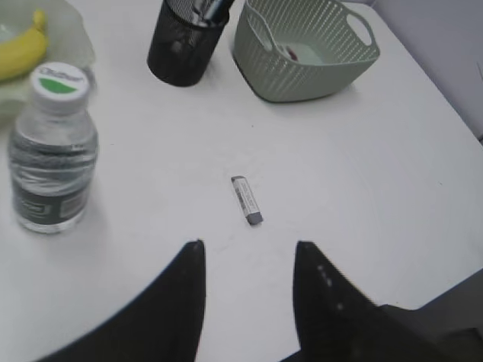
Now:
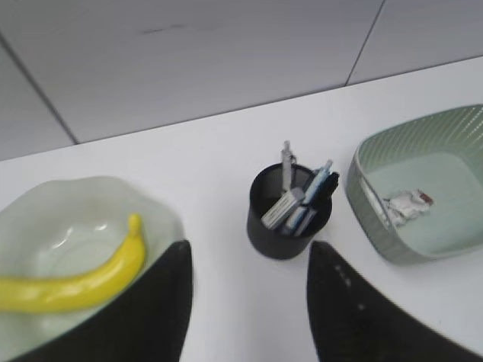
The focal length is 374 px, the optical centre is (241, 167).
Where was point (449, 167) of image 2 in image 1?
[305, 56]
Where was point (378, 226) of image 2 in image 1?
[260, 58]
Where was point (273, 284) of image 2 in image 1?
[173, 103]
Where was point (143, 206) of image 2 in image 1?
[50, 3]
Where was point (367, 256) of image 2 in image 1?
[249, 98]
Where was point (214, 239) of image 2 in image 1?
[116, 64]
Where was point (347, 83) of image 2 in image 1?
out of view
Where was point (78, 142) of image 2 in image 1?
out of view
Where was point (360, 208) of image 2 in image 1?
[245, 55]
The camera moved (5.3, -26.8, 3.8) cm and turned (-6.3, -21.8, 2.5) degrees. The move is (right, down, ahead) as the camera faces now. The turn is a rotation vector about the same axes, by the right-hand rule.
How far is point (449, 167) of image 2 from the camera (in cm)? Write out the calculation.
Same point in image 1: (305, 56)
Lens distortion: small
Corrected for the turn = (305, 56) rotated by (6.3, 21.8, -2.5) degrees = (470, -20)
Shift in y = -20 - 167 = -187 px
Pixels from centre = -20 - 167 = -187 px
Depth = (focal length * move down - pixels from centre * move ahead) / shift = (374 * (-26.8) - (-187) * 3.8) / (-187) = (-10023.2 - (-710.6)) / (-187) = -9312.6 / (-187) = 49.8 cm
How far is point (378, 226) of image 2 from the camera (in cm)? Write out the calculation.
Same point in image 1: (260, 58)
Lens distortion: small
Corrected for the turn = (260, 58) rotated by (6.3, 21.8, -2.5) degrees = (411, -6)
Shift in y = -6 - 226 = -232 px
Pixels from centre = -6 - 167 = -173 px
Depth = (focal length * move down - pixels from centre * move ahead) / shift = (374 * (-26.8) - (-173) * 3.8) / (-232) = (-10023.2 - (-657.4)) / (-232) = -9365.8 / (-232) = 40.4 cm
